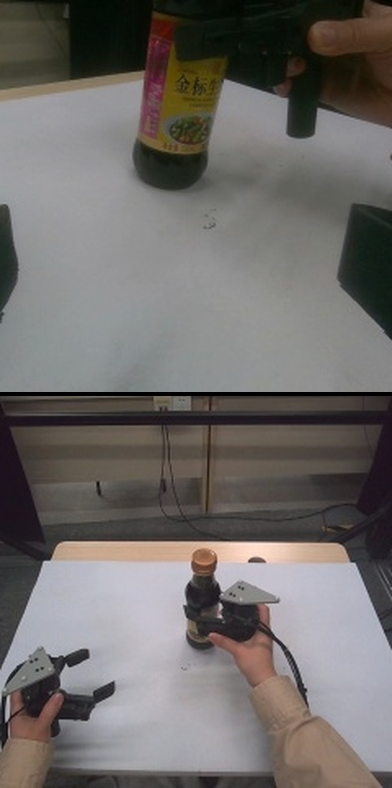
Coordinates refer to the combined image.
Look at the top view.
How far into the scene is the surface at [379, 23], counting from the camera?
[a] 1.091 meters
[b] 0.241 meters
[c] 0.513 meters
b

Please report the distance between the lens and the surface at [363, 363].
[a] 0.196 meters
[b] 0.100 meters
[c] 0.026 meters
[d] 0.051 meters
a

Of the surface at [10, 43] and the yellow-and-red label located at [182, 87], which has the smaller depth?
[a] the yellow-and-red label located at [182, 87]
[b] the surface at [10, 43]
a

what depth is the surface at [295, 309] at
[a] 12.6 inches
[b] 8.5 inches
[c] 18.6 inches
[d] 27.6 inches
b

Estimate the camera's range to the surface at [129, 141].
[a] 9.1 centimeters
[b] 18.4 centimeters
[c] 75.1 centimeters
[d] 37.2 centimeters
d

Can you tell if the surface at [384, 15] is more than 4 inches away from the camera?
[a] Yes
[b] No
a

